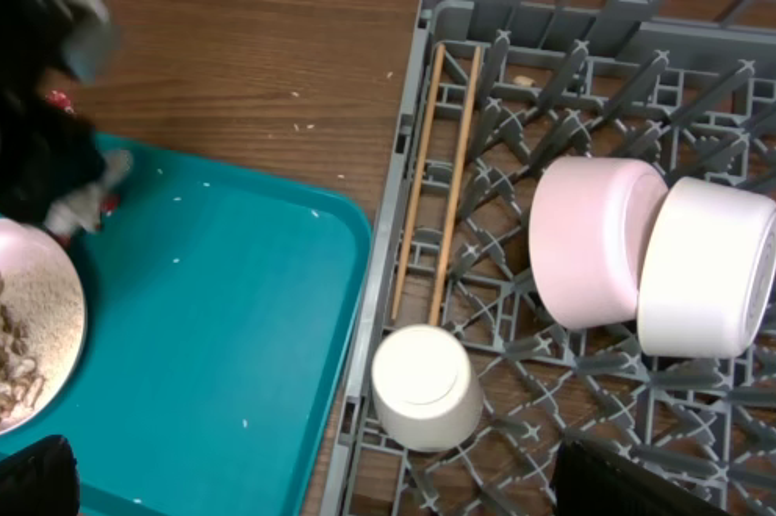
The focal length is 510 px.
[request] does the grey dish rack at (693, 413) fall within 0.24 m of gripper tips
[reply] No
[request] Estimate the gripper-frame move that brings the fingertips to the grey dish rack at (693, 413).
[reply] Right: 0.266 m, down: 0.164 m and forward: 0.215 m
